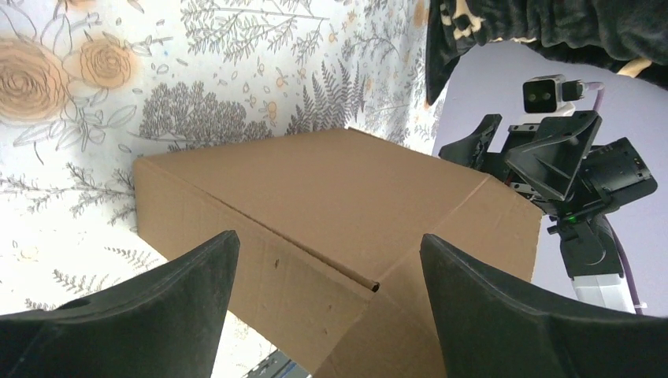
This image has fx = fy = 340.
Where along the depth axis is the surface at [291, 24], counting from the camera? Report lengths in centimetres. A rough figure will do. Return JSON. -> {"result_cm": 30}
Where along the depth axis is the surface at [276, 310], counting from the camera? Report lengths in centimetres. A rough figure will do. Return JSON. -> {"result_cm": 17}
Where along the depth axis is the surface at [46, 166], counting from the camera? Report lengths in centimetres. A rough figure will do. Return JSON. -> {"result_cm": 18}
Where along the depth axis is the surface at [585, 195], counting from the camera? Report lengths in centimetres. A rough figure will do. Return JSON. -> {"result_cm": 41}
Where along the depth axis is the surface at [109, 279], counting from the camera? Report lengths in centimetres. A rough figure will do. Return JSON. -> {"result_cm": 23}
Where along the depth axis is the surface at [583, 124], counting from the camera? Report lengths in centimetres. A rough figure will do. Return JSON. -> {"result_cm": 34}
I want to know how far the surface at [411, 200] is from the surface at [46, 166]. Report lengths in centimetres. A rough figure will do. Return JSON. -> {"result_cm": 22}
